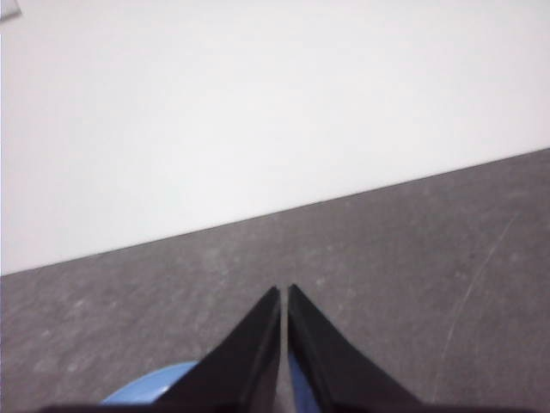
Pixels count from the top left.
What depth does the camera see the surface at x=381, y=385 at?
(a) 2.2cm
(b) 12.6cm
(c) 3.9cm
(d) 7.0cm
(d) 7.0cm
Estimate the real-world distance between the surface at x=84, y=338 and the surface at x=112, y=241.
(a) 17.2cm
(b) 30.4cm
(b) 30.4cm
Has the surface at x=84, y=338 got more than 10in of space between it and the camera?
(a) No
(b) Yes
(b) Yes
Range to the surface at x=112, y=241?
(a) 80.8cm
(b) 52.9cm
(a) 80.8cm
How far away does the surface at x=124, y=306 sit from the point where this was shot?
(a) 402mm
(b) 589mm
(b) 589mm
